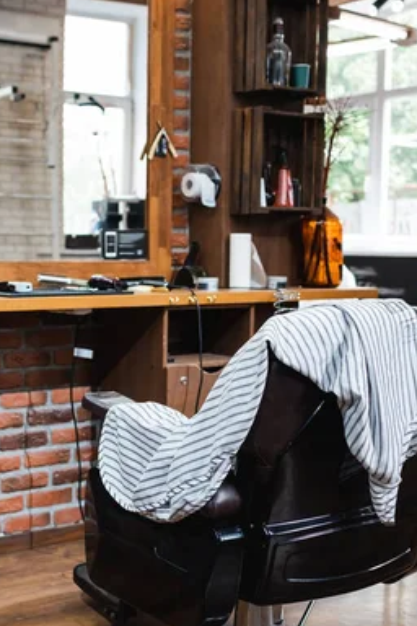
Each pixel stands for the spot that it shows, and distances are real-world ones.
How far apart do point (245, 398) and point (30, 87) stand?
230cm

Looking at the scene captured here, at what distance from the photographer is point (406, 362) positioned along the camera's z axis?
198 centimetres

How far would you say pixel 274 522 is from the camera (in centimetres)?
199

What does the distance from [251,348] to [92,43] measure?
2.22 metres

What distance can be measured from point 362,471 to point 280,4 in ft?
8.24

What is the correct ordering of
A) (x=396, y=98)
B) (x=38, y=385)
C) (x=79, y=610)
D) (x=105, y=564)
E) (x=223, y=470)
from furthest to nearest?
(x=396, y=98)
(x=38, y=385)
(x=79, y=610)
(x=105, y=564)
(x=223, y=470)

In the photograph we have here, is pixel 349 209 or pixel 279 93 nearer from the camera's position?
pixel 279 93

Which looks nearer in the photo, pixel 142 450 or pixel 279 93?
pixel 142 450

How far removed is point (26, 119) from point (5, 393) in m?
1.08

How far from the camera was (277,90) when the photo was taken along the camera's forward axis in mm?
3900

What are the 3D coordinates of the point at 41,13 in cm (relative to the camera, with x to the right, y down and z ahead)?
(-61, -109, 367)

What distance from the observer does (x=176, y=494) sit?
78.3 inches

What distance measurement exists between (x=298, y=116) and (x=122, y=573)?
7.34ft

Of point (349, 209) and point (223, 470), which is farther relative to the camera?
point (349, 209)

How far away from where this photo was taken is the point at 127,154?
382 cm

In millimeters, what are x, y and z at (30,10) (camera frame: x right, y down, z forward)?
(-656, -1109, 3711)

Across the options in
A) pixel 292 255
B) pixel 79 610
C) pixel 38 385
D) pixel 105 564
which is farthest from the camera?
pixel 292 255

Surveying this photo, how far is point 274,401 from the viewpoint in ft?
6.07

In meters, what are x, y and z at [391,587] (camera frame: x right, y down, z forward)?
(0.57, 0.86, 3.13)

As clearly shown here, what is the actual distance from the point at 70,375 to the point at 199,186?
87 cm

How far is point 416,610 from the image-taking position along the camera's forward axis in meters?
2.94

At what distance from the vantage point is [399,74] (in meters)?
9.61

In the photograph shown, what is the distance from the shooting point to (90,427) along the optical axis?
3689mm
